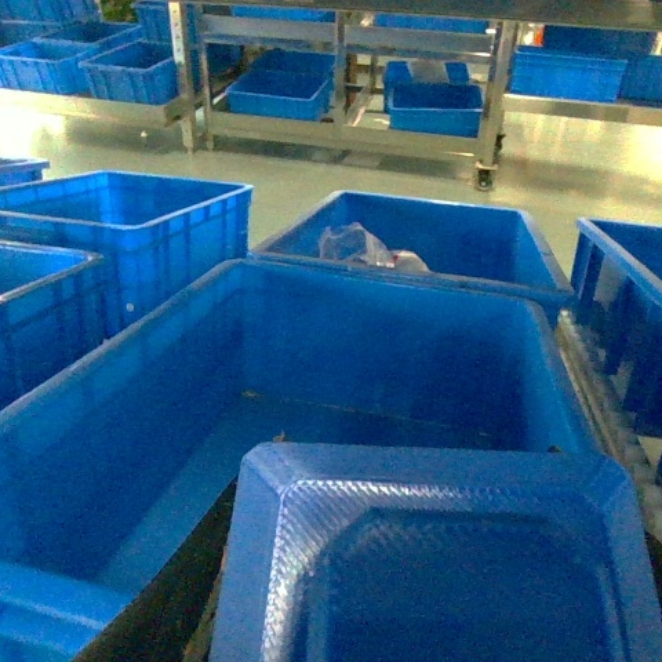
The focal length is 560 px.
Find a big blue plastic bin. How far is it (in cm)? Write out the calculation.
Pixel: (444, 578)
Opposite edges: (228, 552), (646, 552)
Size in the image = 646 - 228 = 418 px
Physical size ≈ 4.9 cm
Depth = focal length * physical size / size in the image = 560 * 4.9 / 418 = 6.6 cm
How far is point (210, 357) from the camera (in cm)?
53.8
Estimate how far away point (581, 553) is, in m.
0.063
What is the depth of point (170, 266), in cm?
77.2
